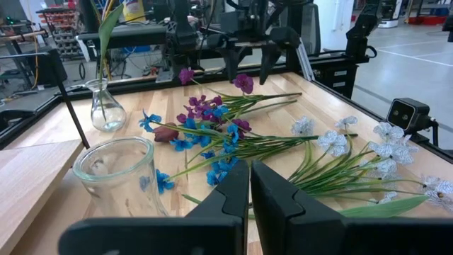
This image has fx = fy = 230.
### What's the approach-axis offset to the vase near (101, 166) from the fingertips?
Approximately 1.7 inches

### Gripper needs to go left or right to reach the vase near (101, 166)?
Left

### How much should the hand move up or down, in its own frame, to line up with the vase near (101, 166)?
Down by 0.9 inches

